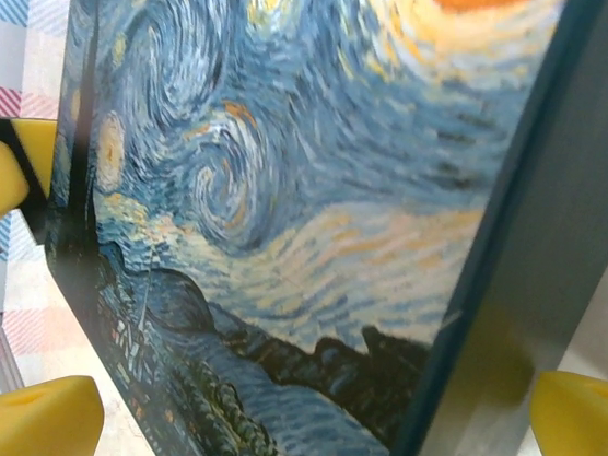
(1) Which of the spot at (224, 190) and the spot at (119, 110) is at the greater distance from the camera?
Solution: the spot at (119, 110)
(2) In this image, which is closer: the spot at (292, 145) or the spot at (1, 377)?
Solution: the spot at (292, 145)
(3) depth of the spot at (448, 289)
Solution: approx. 4.8 centimetres
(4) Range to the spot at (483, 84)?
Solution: approx. 4.5 centimetres
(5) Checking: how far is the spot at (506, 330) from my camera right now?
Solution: approx. 6.0 centimetres
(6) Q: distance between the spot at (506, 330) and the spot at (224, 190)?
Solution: approx. 5.3 centimetres
